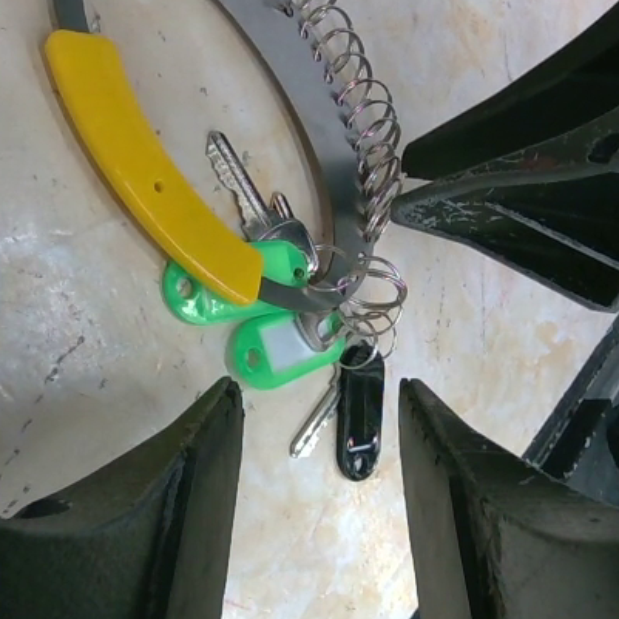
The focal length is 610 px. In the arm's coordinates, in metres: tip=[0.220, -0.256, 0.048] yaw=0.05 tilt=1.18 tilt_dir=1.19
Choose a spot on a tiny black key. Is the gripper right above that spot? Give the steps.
Tiny black key: at (360, 405)
Where the gripper would land: (229, 394)
Gap right in the picture ~ 0.056 m
Gap up in the picture ~ -0.004 m
Picture right, in the arm's axes = (cos(yaw), sin(yaw)) = (cos(0.05), sin(0.05)) = (0.999, 0.050)
Picture up, in the arm's axes = (-sin(yaw), cos(yaw)) = (-0.050, 0.999)
Move = gap right * picture right + gap up * picture up = 0.056 * (0.999, 0.050) + (-0.004) * (-0.050, 0.999) = (0.056, -0.001) m
Target = tip + move = (0.220, -0.256) + (0.056, -0.001) = (0.276, -0.257) m
Distance to move = sqrt(0.056**2 + (-0.001)**2) = 0.056 m
Lined up (within 0.02 m)? 0.056 >= 0.02, so no
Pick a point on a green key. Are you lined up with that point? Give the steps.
Green key: at (270, 354)
Where the gripper would land: (229, 394)
Gap right in the picture ~ 0.013 m
Gap up in the picture ~ 0.012 m
Picture right, in the arm's axes = (cos(yaw), sin(yaw)) = (cos(0.05), sin(0.05)) = (0.999, 0.050)
Picture up, in the arm's axes = (-sin(yaw), cos(yaw)) = (-0.050, 0.999)
Move = gap right * picture right + gap up * picture up = 0.013 * (0.999, 0.050) + 0.012 * (-0.050, 0.999) = (0.012, 0.013) m
Target = tip + move = (0.220, -0.256) + (0.012, 0.013) = (0.232, -0.243) m
Distance to move = sqrt(0.012**2 + 0.013**2) = 0.018 m
Lined up (within 0.02 m)? 0.018 < 0.02, so yes
